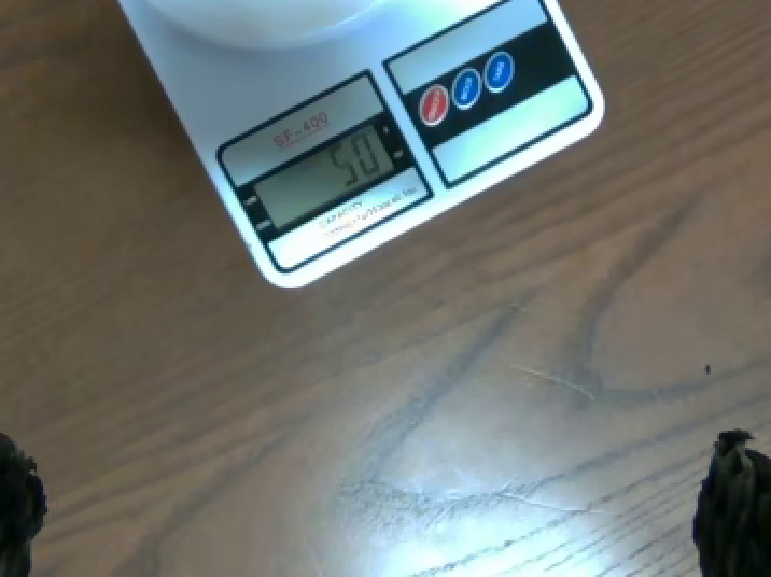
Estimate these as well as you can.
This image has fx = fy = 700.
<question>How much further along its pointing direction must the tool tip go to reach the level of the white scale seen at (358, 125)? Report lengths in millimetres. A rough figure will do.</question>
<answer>192</answer>
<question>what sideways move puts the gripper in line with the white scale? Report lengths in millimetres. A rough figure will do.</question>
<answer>7 left</answer>
